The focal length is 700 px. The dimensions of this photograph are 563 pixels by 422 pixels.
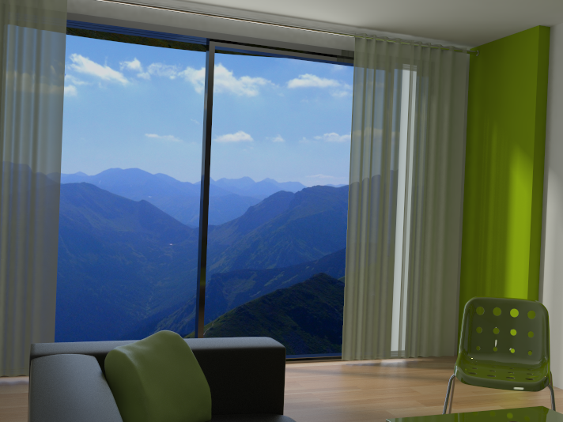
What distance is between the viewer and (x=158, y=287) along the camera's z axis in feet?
37.1

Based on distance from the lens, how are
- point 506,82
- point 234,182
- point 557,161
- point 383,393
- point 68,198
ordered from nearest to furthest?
point 383,393 < point 557,161 < point 506,82 < point 68,198 < point 234,182

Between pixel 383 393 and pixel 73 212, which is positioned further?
pixel 73 212

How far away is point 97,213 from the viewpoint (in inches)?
433

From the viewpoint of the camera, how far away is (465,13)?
4.92 meters

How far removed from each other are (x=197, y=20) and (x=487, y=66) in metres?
2.37

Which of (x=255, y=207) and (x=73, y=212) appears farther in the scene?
(x=255, y=207)

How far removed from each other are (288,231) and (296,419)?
7.63 metres

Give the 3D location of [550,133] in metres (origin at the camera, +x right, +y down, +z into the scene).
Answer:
(1.99, -0.58, 5.08)

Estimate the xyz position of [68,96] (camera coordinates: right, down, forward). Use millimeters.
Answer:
(-3205, -1722, 10778)

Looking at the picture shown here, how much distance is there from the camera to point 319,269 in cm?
1155

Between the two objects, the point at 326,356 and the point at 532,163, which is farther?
the point at 326,356

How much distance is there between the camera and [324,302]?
11.5 meters

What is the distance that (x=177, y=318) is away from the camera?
11406 millimetres

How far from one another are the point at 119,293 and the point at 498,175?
7231 mm

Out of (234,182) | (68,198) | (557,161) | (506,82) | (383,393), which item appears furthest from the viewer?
(234,182)

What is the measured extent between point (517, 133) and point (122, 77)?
735 cm

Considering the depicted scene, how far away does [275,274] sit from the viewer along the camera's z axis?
11.6 metres

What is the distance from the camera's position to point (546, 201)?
16.7ft

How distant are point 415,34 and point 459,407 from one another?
2914 mm

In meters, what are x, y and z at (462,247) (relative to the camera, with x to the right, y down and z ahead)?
(1.55, 0.31, 5.93)

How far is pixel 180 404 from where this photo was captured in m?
2.58

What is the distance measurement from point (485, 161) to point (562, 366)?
174cm
